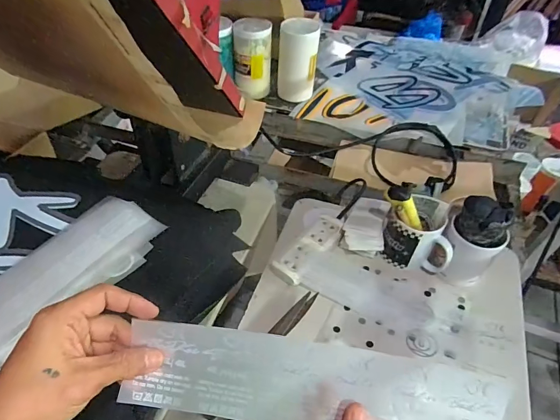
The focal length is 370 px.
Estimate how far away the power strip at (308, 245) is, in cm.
65.0
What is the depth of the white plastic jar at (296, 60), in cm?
93.1
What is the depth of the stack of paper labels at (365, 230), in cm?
66.0
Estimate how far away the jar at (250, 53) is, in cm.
94.1
